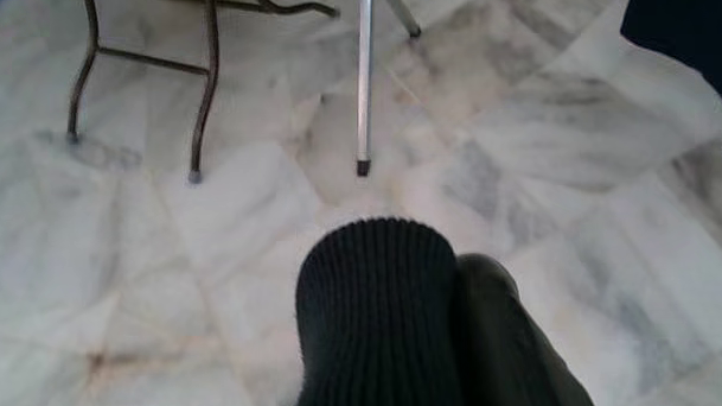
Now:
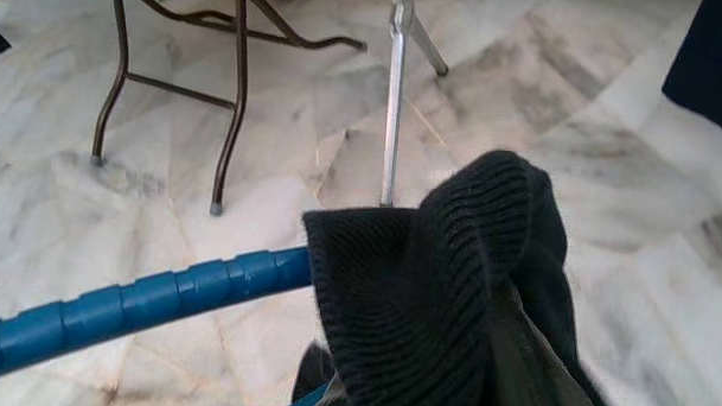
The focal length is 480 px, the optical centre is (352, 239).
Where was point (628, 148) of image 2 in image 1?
[599, 95]
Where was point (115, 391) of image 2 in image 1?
[101, 356]
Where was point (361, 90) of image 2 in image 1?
[334, 55]
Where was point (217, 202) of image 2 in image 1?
[195, 170]
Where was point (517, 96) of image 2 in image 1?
[489, 52]
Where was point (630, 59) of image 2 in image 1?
[598, 11]
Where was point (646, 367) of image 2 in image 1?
[623, 298]
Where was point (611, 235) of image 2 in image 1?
[585, 177]
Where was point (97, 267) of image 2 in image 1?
[78, 240]
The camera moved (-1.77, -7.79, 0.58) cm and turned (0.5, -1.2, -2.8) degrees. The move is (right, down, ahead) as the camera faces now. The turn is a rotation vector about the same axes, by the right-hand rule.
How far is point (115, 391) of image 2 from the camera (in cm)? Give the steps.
Same point in image 1: (101, 356)
Lens distortion: small
With the camera's turn undone = (101, 356) rotated by (-0.5, 1.2, 2.8) degrees = (108, 347)
Disparity in y = 347 - 391 = -44 px
Pixels from centre = 347 - 239 = 108 px
Depth = (focal length * move down - pixels from centre * move ahead) / disparity = (480 * (-7.79) - 108 * 0.58) / (-44) = (-3739.2 - 62.64) / (-44) = -3801.84 / (-44) = 86.4 cm
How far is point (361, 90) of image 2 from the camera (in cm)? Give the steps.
Same point in image 1: (334, 55)
Lens distortion: small
With the camera's turn undone = (334, 55) rotated by (-0.5, 1.2, 2.8) degrees = (353, 59)
Disparity in y = 59 - 90 = -31 px
Pixels from centre = 59 - 239 = -180 px
Depth = (focal length * move down - pixels from centre * move ahead) / disparity = (480 * (-7.79) - (-180) * 0.58) / (-31) = (-3739.2 - (-104.4)) / (-31) = -3634.8 / (-31) = 117.3 cm
